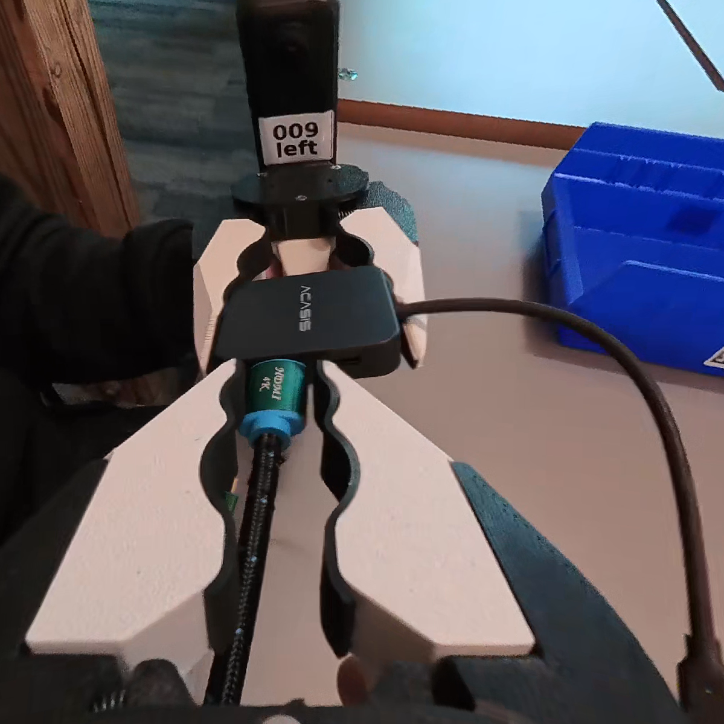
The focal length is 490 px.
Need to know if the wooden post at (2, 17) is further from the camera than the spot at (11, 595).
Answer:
yes
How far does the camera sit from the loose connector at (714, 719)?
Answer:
It's about 15 cm away.
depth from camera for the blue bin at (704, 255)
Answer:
I'd estimate 60 cm.
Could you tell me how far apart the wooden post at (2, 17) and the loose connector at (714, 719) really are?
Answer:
86 cm or so.
